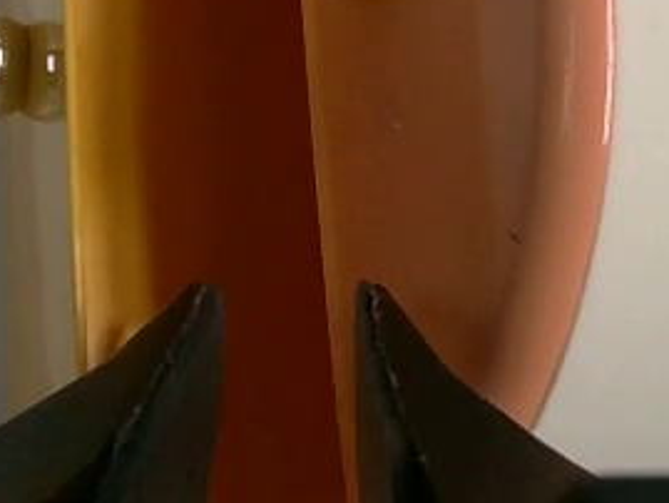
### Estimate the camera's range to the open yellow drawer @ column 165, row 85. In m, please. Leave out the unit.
0.247

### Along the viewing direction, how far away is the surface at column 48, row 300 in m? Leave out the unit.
0.196

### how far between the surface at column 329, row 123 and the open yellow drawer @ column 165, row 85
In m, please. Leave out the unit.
0.080

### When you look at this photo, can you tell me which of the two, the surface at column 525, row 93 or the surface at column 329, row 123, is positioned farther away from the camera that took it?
surface at column 329, row 123

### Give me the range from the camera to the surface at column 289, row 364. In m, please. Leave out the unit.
0.239

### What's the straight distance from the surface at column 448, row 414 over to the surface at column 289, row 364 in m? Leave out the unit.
0.146

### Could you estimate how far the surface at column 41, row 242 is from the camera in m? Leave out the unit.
0.204

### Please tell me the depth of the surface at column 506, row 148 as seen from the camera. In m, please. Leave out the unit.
0.136

